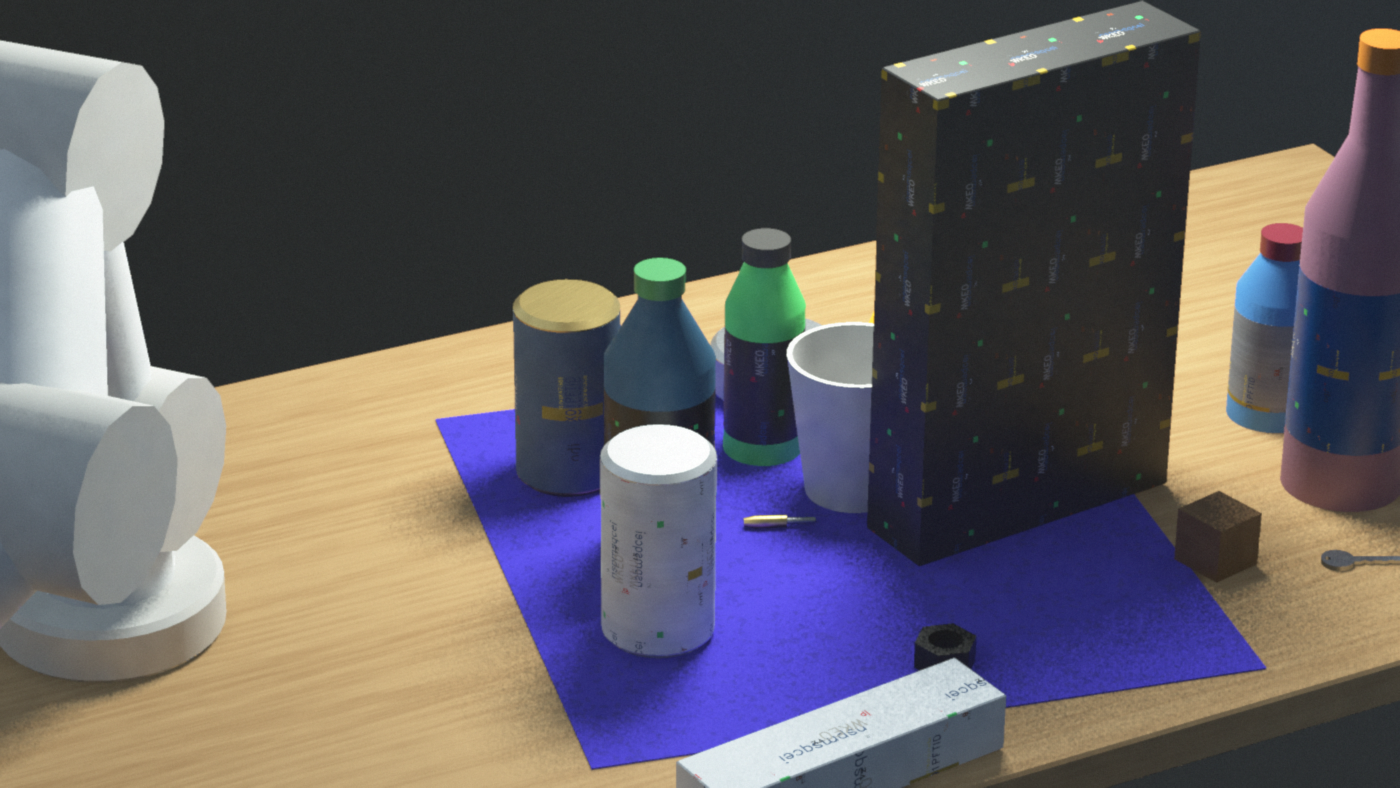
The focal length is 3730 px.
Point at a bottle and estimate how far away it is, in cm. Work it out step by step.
Location: (1265, 332)
Edges: (1253, 430), (1272, 224)
Apparent size = √((1272 - 1253)² + (430 - 224)²) = 207 px
Physical size ≈ 13.6 cm
Depth = focal length · physical size / apparent size = 3730 · 13.6 / 207 = 245.1 cm
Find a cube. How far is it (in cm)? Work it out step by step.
Location: (1217, 536)
Edges: (1213, 580), (1221, 492)
Apparent size = √((1221 - 1213)² + (580 - 492)²) = 88 px
Physical size ≈ 5.5 cm
Depth = focal length · physical size / apparent size = 3730 · 5.5 / 88 = 233.1 cm
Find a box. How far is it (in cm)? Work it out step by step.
Location: (1028, 277)
Edges: (1025, 530), (1042, 27)
Apparent size = √((1042 - 1025)² + (530 - 27)²) = 503 px
Physical size ≈ 31.4 cm
Depth = focal length · physical size / apparent size = 3730 · 31.4 / 503 = 232.8 cm
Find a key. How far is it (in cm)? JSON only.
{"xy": [1349, 560], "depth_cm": 225.7}
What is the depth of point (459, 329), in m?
4.46
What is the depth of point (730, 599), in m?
2.22
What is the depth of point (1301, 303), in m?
2.28
